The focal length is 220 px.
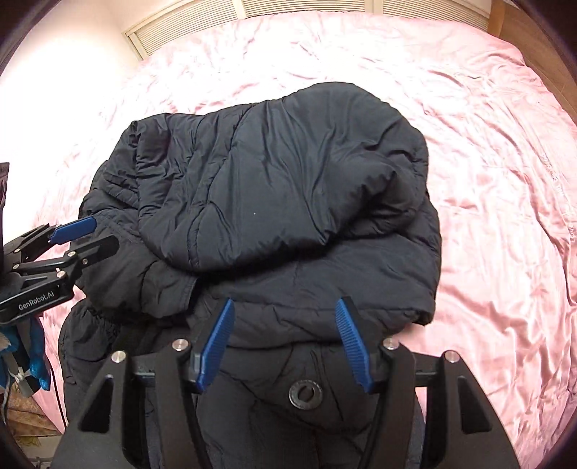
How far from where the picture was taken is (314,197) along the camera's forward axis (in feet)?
0.58

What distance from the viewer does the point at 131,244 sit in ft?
0.72

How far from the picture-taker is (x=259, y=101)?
0.35 m

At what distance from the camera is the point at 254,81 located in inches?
14.88

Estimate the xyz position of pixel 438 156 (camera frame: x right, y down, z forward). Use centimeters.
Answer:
(23.3, -13.2, 25.8)

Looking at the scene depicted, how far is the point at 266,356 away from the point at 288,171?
0.515 ft

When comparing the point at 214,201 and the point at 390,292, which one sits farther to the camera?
the point at 214,201

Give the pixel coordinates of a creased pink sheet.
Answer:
[486,162]

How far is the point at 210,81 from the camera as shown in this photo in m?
0.40

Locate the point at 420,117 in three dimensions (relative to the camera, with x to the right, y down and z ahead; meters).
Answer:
(0.235, -0.219, 0.287)

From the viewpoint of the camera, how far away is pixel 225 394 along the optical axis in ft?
0.51

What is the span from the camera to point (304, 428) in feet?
0.46

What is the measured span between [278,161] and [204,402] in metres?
0.23

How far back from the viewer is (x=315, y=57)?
0.39 meters

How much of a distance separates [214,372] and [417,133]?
0.24 m

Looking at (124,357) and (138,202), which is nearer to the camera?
(124,357)

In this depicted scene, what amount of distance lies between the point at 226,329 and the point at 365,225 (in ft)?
0.46

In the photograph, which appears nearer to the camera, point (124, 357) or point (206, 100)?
point (124, 357)
